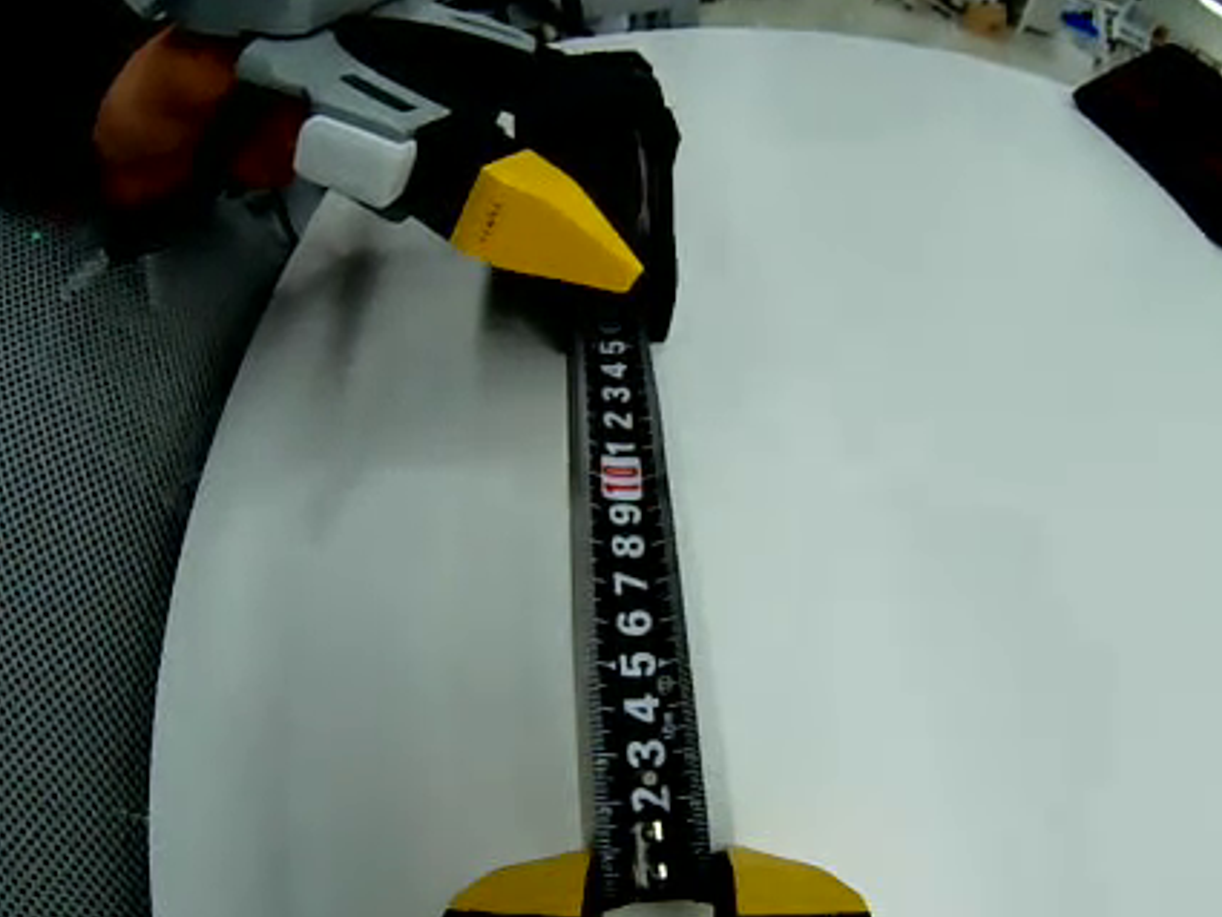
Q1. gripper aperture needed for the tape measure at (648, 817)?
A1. 2.2 centimetres

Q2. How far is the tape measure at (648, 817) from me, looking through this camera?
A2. 10.9 centimetres

